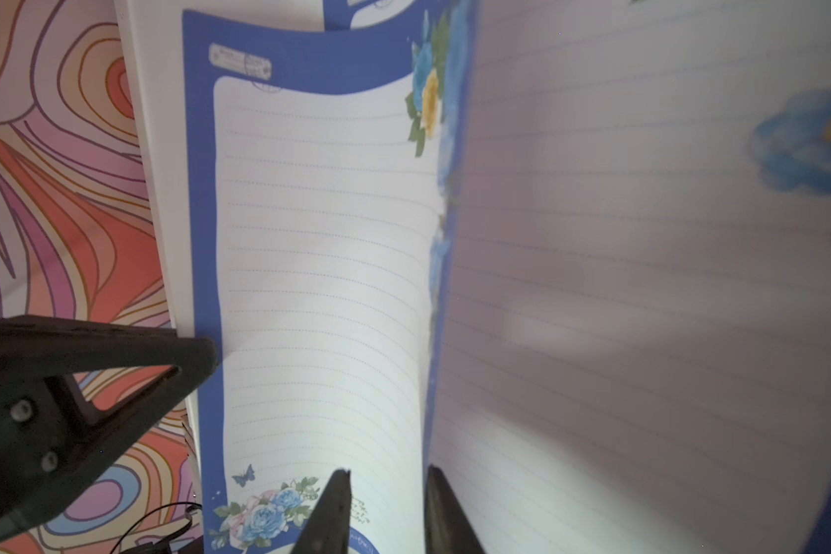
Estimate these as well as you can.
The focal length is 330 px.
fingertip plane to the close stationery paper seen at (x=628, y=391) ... 0.7 cm
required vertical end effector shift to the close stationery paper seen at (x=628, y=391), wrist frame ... 2.7 cm up
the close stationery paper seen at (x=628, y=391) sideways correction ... 6.3 cm to the right
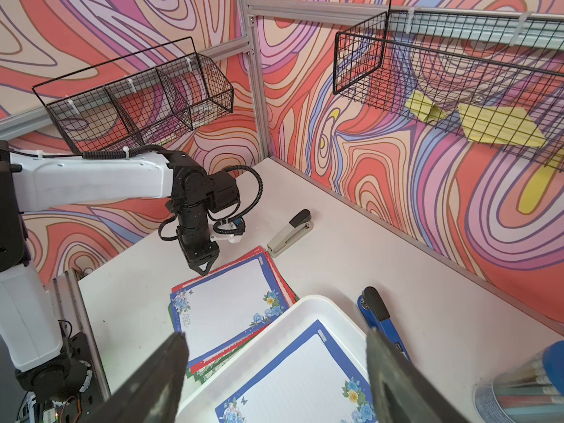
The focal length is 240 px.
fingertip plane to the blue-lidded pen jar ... 10.6 cm
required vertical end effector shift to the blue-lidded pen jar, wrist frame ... 19.4 cm down
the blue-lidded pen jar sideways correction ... 31.9 cm to the right
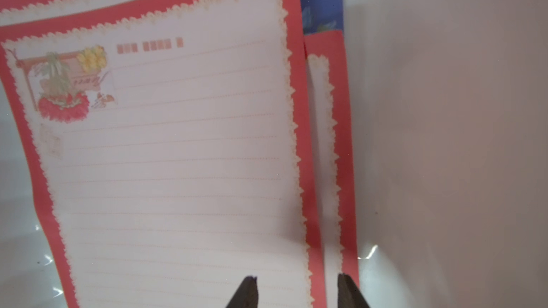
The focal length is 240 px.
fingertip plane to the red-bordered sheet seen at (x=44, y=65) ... 7.4 cm
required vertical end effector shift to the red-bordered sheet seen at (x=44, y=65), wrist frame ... 7.0 cm up
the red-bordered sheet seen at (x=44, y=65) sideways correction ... 14.2 cm to the left
